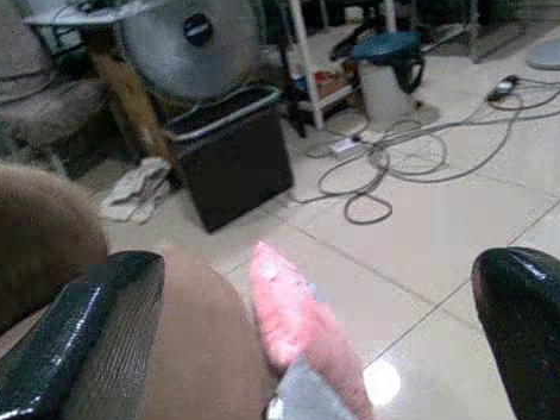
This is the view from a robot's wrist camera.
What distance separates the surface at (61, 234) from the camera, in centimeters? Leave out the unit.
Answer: 89.5
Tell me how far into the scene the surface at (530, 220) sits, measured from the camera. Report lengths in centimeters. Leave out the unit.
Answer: 129.9
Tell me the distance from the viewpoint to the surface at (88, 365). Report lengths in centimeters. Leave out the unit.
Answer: 6.5
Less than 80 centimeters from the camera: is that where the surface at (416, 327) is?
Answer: nope
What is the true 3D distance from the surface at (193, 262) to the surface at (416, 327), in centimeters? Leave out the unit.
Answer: 53.8
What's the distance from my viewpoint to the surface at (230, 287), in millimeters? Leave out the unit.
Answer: 839
